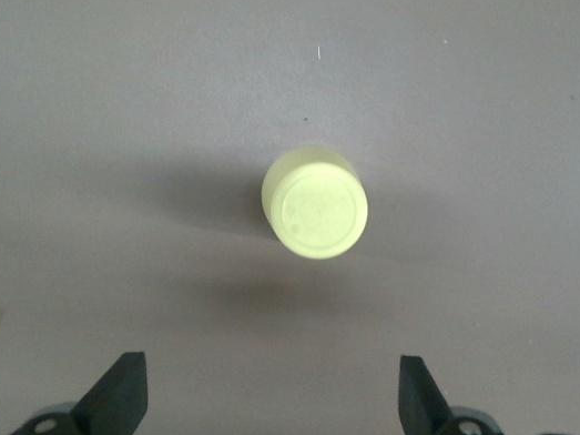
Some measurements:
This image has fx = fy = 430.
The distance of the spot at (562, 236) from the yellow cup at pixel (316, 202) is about 22.5 centimetres.
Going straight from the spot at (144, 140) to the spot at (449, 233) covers 24.4 centimetres.
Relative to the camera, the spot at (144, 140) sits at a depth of 32.0 centimetres.
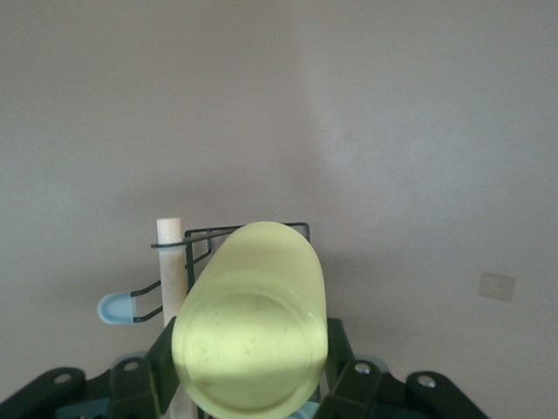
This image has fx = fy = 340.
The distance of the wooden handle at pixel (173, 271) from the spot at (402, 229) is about 23.2 centimetres.
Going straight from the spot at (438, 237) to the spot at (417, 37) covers 19.9 centimetres.
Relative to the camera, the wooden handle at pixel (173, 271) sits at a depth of 18.9 centimetres.
